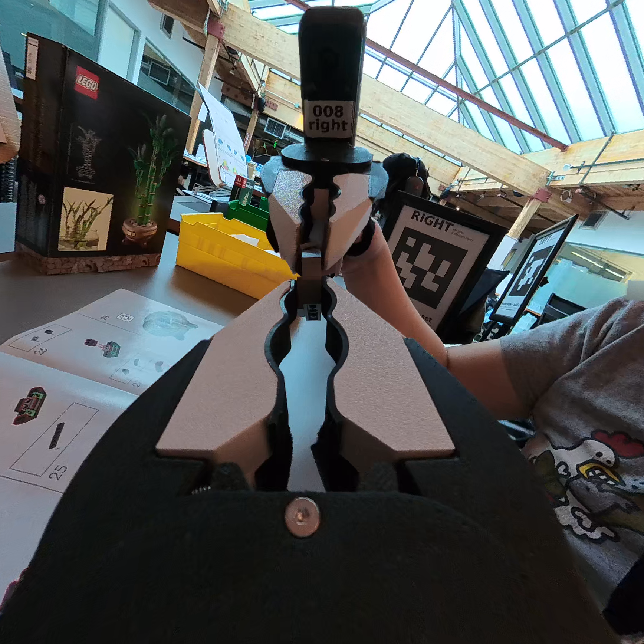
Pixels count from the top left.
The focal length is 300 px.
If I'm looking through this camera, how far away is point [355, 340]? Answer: About 9.6 cm
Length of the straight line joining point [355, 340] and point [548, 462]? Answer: About 34.5 cm
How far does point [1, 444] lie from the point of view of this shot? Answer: About 19.2 cm
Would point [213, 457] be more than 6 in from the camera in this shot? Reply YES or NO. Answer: NO
